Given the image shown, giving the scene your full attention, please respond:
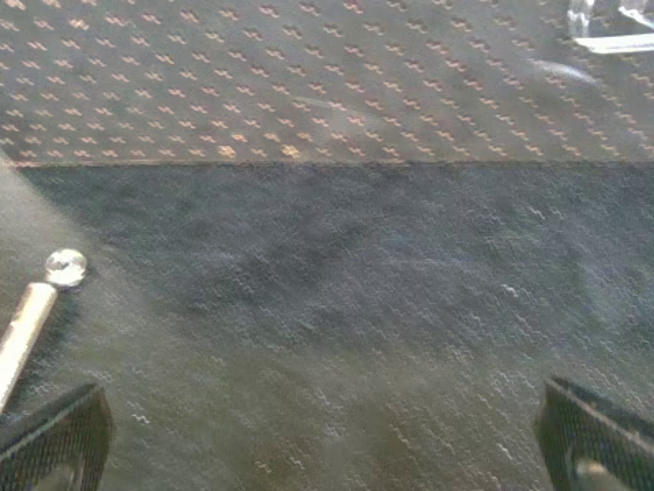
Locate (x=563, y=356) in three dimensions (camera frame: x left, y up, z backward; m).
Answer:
(-0.128, -0.060, -0.243)

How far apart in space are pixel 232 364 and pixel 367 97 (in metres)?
0.20

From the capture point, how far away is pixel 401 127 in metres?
0.32

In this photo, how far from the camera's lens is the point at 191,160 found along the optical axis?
36.3 cm

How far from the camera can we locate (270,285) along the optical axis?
0.29m

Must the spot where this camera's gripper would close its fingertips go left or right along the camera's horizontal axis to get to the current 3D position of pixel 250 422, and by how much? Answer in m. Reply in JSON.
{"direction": "left", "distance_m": 0.038}

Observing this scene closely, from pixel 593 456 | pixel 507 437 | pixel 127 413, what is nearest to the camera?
pixel 593 456

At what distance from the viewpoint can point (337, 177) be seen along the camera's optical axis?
343 mm

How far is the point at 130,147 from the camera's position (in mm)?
361

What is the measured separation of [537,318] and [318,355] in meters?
0.13

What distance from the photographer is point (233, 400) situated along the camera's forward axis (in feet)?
0.80

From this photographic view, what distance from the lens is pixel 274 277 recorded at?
29.1 centimetres

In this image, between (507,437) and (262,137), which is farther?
(262,137)

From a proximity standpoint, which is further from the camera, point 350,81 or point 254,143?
point 254,143

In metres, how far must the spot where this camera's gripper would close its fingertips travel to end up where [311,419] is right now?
0.15

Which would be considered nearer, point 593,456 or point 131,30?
point 593,456

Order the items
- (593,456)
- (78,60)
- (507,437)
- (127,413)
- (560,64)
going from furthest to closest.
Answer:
1. (78,60)
2. (560,64)
3. (127,413)
4. (507,437)
5. (593,456)

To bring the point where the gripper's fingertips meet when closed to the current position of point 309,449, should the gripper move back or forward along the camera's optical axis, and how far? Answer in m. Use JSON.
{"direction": "forward", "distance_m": 0.128}

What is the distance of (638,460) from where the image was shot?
65 mm

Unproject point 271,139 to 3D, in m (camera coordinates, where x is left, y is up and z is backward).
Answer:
(0.043, 0.082, -0.343)

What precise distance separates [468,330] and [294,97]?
7.66 inches

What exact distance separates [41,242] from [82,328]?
9.5cm

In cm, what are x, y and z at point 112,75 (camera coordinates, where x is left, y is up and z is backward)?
(15.6, 12.3, -31.3)

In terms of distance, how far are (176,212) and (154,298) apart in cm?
7.6

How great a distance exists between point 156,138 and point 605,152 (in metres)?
0.34

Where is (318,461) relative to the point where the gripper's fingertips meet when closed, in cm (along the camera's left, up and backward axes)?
(0.2, -7.2, -12.4)

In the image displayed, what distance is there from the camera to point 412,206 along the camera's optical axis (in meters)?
0.32
